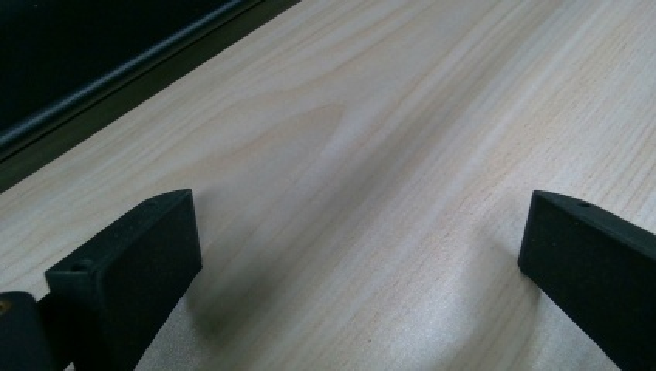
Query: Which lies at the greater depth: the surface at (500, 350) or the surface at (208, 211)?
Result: surface at (208, 211)
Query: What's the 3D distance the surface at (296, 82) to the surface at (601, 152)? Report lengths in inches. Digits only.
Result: 5.6
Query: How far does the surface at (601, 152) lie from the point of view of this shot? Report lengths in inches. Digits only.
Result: 5.7
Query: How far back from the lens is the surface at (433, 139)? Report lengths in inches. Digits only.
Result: 5.9
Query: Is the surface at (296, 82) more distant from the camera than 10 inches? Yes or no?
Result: No
